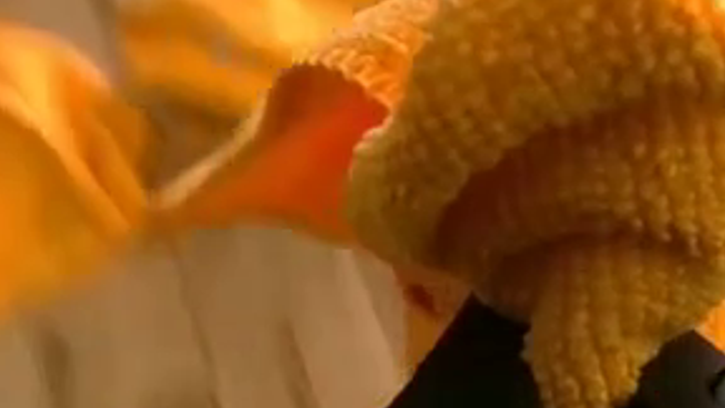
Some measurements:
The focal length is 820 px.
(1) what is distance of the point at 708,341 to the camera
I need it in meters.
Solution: 0.08 meters
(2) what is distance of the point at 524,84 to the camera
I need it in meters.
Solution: 0.08 meters
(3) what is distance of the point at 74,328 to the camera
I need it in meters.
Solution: 0.48 meters
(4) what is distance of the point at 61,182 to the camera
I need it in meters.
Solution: 0.49 meters
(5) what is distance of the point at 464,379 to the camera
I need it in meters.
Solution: 0.07 meters
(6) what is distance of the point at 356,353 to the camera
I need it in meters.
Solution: 0.44 meters
